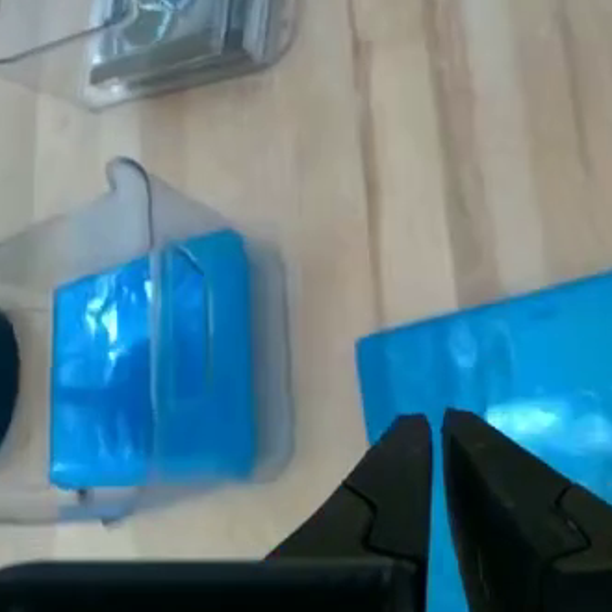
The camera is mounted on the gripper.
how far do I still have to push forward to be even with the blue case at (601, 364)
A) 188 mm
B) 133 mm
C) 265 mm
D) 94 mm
B) 133 mm
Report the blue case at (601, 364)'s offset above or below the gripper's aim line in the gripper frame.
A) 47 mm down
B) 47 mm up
A) 47 mm down
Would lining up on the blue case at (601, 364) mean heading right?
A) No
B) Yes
B) Yes
